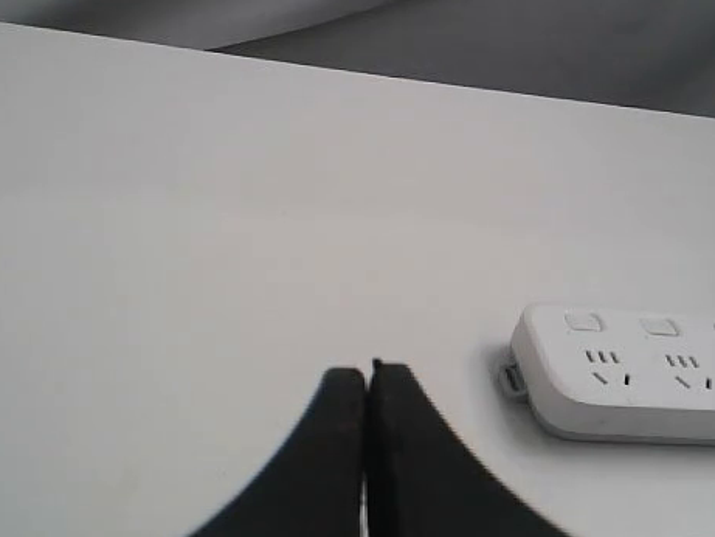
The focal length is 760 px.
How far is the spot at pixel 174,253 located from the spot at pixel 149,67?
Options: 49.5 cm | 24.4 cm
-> 24.4 cm
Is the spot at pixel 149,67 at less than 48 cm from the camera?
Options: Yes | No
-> No
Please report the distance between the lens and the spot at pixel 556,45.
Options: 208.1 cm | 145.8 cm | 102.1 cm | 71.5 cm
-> 102.1 cm
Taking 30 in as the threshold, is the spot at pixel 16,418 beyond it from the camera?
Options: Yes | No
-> No
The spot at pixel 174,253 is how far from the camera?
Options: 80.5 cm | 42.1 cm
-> 42.1 cm
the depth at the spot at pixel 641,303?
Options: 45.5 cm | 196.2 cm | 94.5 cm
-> 45.5 cm
